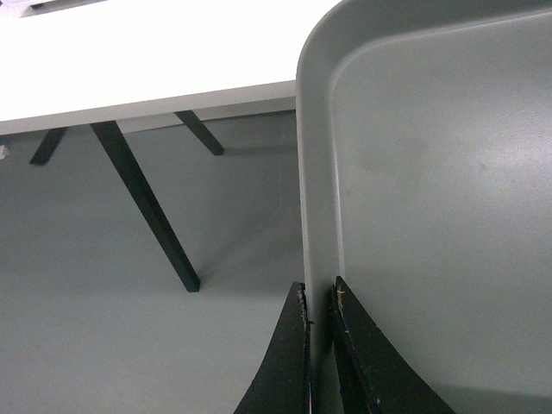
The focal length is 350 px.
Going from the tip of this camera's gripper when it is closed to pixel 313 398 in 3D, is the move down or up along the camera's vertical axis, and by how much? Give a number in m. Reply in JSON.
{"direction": "down", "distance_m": 0.024}

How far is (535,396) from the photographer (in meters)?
0.087

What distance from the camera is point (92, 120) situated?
0.387 metres

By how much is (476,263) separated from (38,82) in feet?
1.752

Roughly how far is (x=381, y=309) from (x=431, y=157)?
0.172ft

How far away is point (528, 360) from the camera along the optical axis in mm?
91

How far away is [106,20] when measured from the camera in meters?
0.513

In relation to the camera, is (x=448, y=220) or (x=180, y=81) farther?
(x=180, y=81)

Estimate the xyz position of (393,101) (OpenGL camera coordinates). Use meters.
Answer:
(0.040, 0.040, -0.123)

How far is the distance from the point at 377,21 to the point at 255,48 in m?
0.298

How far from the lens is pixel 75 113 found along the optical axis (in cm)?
39.2

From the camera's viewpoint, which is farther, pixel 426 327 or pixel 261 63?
pixel 261 63

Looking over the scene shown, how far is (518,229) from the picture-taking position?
0.102m

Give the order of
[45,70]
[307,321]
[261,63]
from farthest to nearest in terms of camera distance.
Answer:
[45,70] → [261,63] → [307,321]

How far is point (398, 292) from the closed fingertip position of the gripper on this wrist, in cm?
2.7

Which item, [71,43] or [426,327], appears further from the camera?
[71,43]

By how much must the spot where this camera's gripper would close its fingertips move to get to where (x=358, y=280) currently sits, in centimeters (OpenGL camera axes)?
(1.5, 0.2, -0.6)

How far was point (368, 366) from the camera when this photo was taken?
0.222 feet

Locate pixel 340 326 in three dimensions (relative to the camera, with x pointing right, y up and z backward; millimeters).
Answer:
(14, -26, -81)

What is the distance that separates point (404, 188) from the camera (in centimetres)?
11.4

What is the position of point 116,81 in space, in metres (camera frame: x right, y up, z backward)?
(-0.194, 0.156, -0.409)

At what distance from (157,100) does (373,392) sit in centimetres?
34.9

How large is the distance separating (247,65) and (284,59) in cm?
4.1

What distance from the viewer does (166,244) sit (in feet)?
2.812

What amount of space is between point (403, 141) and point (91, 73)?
44.3 centimetres

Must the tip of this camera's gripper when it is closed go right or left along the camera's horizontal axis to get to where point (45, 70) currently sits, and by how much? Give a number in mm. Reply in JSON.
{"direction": "left", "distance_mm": 321}

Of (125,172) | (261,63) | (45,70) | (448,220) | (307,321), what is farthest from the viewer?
(125,172)
